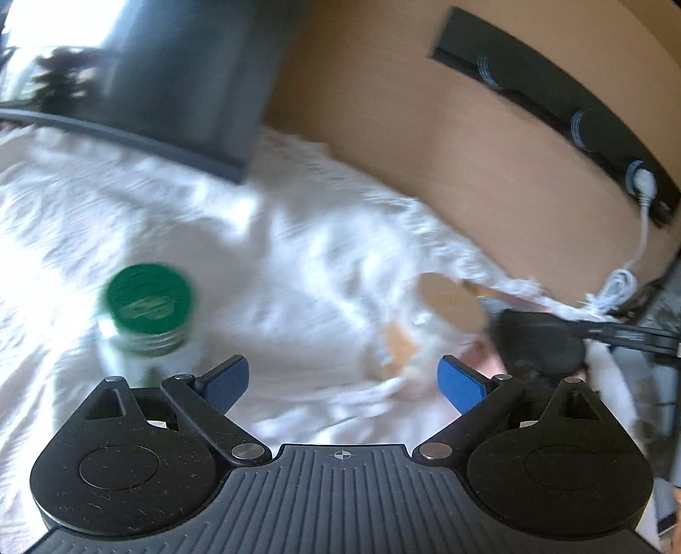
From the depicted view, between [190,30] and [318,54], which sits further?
[318,54]

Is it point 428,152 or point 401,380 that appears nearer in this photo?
point 401,380

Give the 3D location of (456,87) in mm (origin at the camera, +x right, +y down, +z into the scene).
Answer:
(152, -256, 344)

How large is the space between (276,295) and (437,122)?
30.5 centimetres

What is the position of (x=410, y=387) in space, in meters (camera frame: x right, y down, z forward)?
(0.062, 0.097, 0.276)

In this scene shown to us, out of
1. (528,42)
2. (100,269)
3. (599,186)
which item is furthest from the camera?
(599,186)

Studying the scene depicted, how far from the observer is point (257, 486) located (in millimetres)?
49

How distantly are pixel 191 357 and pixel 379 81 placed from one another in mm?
387

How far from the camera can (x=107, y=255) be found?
231 mm

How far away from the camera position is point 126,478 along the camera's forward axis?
1.67 inches

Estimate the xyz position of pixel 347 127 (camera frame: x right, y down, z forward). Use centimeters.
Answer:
(0.7, -20.9, 39.9)

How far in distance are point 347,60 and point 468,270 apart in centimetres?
33.2

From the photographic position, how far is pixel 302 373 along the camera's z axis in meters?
0.273

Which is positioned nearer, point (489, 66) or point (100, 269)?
point (100, 269)

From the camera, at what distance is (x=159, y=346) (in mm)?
166

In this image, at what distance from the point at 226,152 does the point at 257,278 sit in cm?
14.5

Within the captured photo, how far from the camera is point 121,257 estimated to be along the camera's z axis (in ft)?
0.774

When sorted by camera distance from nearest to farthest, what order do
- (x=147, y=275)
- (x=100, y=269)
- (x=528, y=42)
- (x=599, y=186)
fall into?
1. (x=147, y=275)
2. (x=100, y=269)
3. (x=528, y=42)
4. (x=599, y=186)

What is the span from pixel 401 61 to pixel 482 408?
1.367 feet

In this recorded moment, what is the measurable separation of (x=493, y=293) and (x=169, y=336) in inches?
14.87

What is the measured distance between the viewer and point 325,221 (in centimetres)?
38.8

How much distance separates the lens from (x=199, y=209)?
0.360 meters

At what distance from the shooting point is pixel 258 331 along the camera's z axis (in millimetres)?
293
